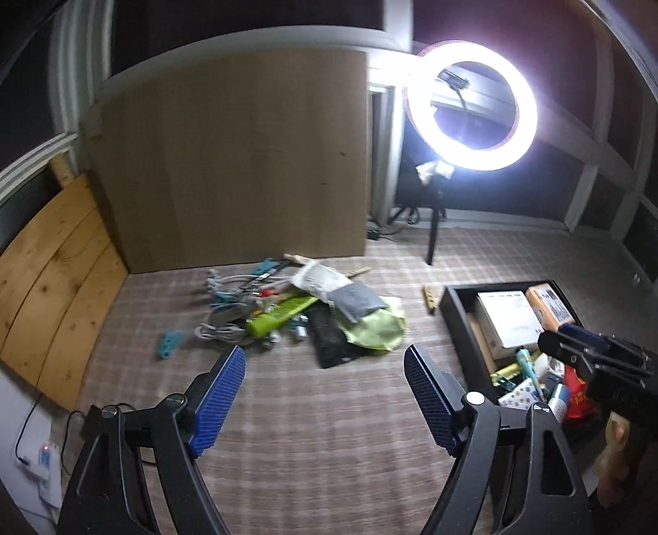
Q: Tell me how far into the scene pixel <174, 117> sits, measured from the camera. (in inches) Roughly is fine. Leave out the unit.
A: 13
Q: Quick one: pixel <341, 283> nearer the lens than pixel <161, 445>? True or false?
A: false
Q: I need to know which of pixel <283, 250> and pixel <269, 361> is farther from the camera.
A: pixel <283, 250>
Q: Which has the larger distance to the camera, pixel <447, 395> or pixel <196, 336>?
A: pixel <196, 336>
